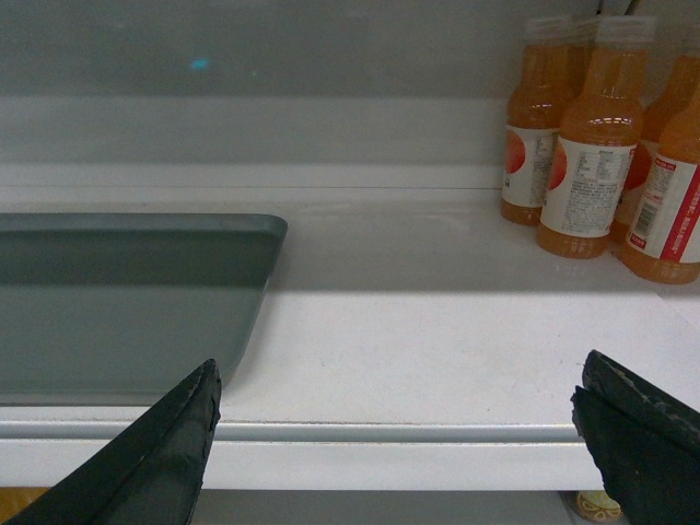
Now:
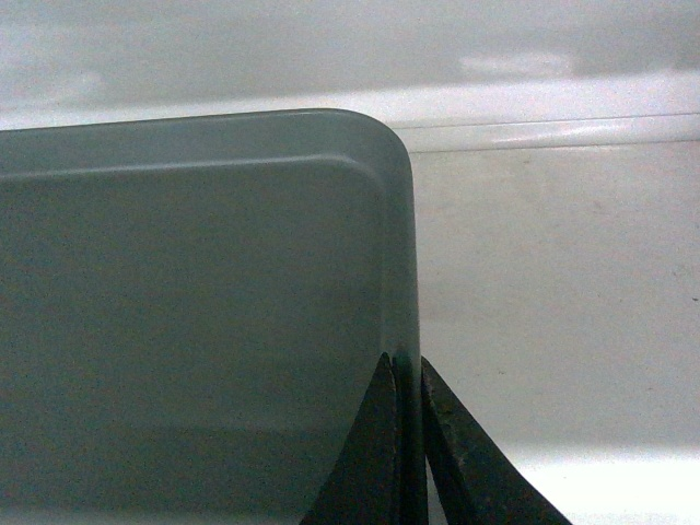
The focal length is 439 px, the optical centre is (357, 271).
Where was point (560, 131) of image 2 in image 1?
[392, 194]
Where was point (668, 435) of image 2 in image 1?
[401, 291]
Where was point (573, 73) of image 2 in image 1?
[393, 162]
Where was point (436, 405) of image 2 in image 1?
on the gripper
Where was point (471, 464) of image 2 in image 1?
on the gripper
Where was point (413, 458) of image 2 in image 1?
on the gripper
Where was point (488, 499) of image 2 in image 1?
on the gripper
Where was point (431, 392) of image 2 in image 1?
on the gripper
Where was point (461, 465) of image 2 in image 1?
on the gripper
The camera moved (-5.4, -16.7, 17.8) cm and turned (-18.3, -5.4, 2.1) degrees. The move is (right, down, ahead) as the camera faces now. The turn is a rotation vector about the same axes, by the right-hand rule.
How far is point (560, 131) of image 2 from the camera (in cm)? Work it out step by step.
Same point in image 1: (392, 194)
Lens distortion: small
Without the rotation = (392, 194) rotated by (18.3, 5.4, -2.1) degrees = (435, 31)
Disparity in x = 435 - 560 = -125 px
Pixels from centre = 435 - 357 = 78 px
Depth = (focal length * move right - pixels from centre * move ahead) / disparity = (439 * (-5.4) - 78 * 17.8) / (-125) = (-2370.6 - 1388.4) / (-125) = -3759 / (-125) = 30.1 cm
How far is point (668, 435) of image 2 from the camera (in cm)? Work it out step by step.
Same point in image 1: (401, 291)
Lens distortion: small
Without the rotation = (401, 291) rotated by (18.3, 5.4, -2.1) degrees = (444, 144)
Disparity in y = 144 - 435 = -291 px
Pixels from centre = 144 - 271 = -127 px
Depth = (focal length * move down - pixels from centre * move ahead) / disparity = (439 * (-16.7) - (-127) * 17.8) / (-291) = (-7331.3 - (-2260.6)) / (-291) = -5070.7 / (-291) = 17.4 cm
